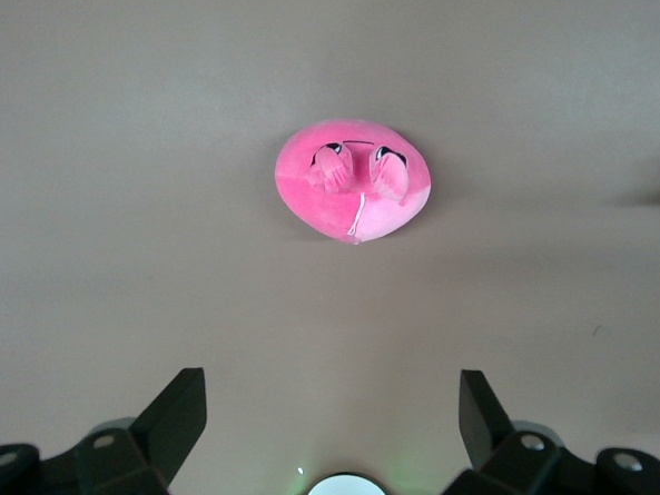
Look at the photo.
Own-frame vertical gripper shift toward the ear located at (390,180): up
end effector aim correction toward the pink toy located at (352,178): 0 cm to the right, then 9 cm up
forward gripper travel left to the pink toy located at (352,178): 30 cm
